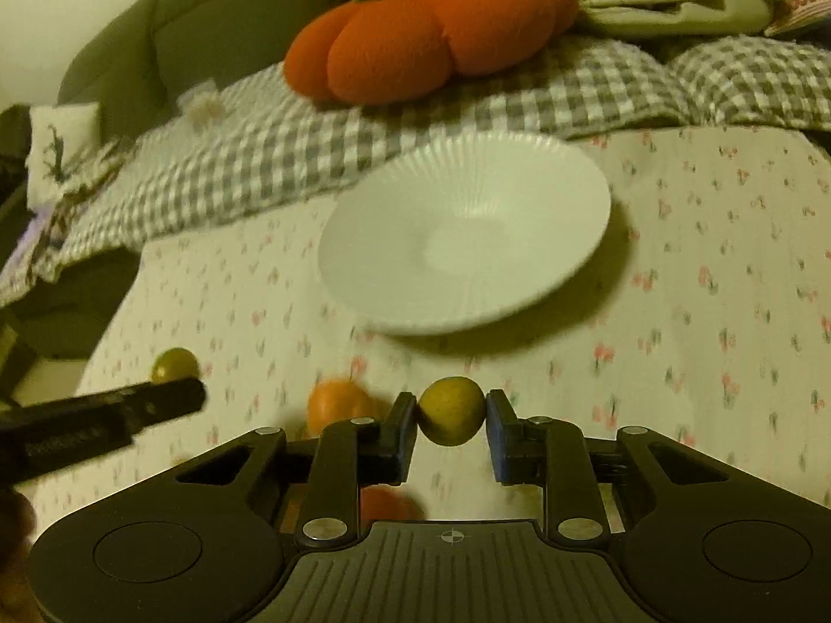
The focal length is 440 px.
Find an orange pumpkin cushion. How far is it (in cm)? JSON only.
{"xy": [396, 48], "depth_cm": 35.8}
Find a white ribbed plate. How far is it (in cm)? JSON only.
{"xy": [470, 227], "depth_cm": 33.9}
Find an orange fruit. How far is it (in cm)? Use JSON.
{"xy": [335, 400], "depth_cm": 22.6}
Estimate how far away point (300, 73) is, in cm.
41.3
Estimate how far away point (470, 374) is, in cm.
25.3
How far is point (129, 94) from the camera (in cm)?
86.2
